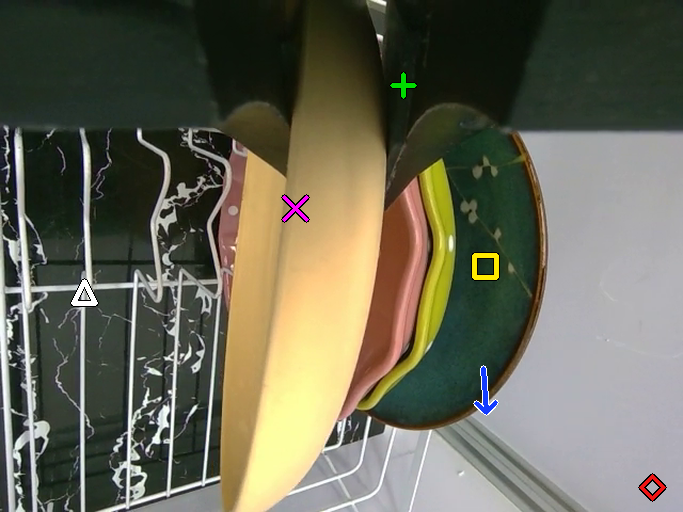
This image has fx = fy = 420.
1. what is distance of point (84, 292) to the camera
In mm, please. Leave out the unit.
286
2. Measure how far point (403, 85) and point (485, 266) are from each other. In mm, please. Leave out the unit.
144
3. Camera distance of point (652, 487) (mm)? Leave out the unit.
328
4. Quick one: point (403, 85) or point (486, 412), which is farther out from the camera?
point (486, 412)
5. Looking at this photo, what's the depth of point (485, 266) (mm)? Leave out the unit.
206
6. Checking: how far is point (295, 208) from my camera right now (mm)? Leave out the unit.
69
